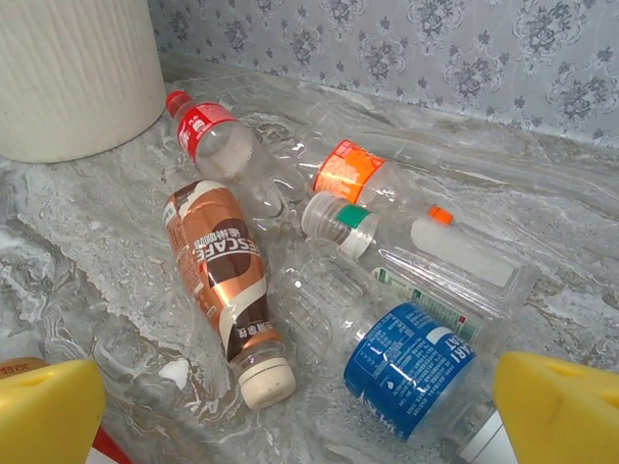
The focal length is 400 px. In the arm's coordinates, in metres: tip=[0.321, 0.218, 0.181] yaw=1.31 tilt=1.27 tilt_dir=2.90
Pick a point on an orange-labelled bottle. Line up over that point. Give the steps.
Orange-labelled bottle: at (359, 171)
Where the gripper would land: below the picture
Error right in the picture: about 0.049 m
Error up in the picture: about 0.225 m
Picture right, in the arm's axes = (cos(yaw), sin(yaw)) = (cos(1.31), sin(1.31)) = (0.258, 0.966)
Picture up, in the arm's axes = (-sin(yaw), cos(yaw)) = (-0.966, 0.258)
Move = error right * picture right + error up * picture up = 0.049 * (0.258, 0.966) + 0.225 * (-0.966, 0.258) = (-0.205, 0.105) m
Target = tip + move = (0.321, 0.218) + (-0.205, 0.105) = (0.116, 0.323) m
Distance to move = sqrt((-0.205)^2 + 0.105^2) = 0.230 m
Lined up before moving (within 0.02 m)? 0.230 >= 0.02, so no
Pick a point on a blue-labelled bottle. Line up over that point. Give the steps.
Blue-labelled bottle: at (408, 365)
Where the gripper would land: below the picture
Error right in the picture: about 0.051 m
Error up in the picture: about 0.054 m
Picture right, in the arm's axes = (cos(yaw), sin(yaw)) = (cos(1.31), sin(1.31)) = (0.258, 0.966)
Picture up, in the arm's axes = (-sin(yaw), cos(yaw)) = (-0.966, 0.258)
Move = error right * picture right + error up * picture up = 0.051 * (0.258, 0.966) + 0.054 * (-0.966, 0.258) = (-0.039, 0.063) m
Target = tip + move = (0.321, 0.218) + (-0.039, 0.063) = (0.282, 0.281) m
Distance to move = sqrt((-0.039)^2 + 0.063^2) = 0.074 m
Lined up before moving (within 0.02 m)? 0.074 >= 0.02, so no
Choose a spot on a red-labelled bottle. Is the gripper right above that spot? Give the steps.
Red-labelled bottle: at (206, 122)
Where the gripper would land: below the picture
Error right in the picture: about -0.087 m
Error up in the picture: about 0.295 m
Picture right, in the arm's axes = (cos(yaw), sin(yaw)) = (cos(1.31), sin(1.31)) = (0.258, 0.966)
Picture up, in the arm's axes = (-sin(yaw), cos(yaw)) = (-0.966, 0.258)
Move = error right * picture right + error up * picture up = -0.087 * (0.258, 0.966) + 0.295 * (-0.966, 0.258) = (-0.307, -0.008) m
Target = tip + move = (0.321, 0.218) + (-0.307, -0.008) = (0.014, 0.210) m
Distance to move = sqrt((-0.307)^2 + (-0.008)^2) = 0.307 m
Lined up (within 0.02 m)? 0.307 >= 0.02, so no
